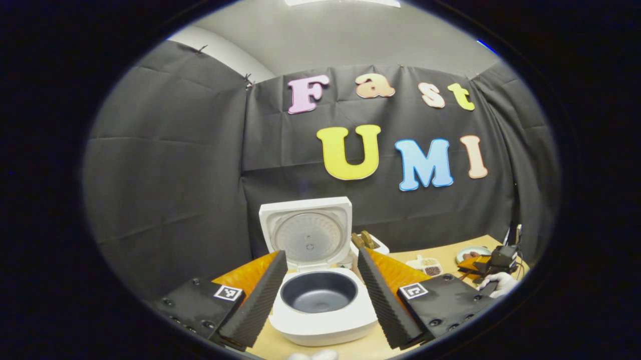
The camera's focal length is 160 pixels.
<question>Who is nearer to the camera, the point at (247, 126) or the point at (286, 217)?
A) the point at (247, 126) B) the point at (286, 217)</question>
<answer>B)</answer>
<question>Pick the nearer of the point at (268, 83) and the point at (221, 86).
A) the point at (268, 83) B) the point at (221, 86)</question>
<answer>B)</answer>
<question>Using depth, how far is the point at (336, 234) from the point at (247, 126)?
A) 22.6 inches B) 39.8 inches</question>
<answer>B)</answer>
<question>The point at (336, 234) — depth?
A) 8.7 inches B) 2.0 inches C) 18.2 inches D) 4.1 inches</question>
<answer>C)</answer>
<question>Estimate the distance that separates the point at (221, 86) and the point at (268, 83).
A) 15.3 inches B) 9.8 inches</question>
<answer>A)</answer>
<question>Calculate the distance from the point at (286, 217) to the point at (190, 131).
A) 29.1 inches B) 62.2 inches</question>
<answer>A)</answer>
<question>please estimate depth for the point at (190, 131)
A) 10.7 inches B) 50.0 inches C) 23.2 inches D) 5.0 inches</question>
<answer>C)</answer>
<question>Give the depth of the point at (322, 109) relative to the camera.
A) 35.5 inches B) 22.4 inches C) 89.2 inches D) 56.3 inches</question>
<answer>A)</answer>
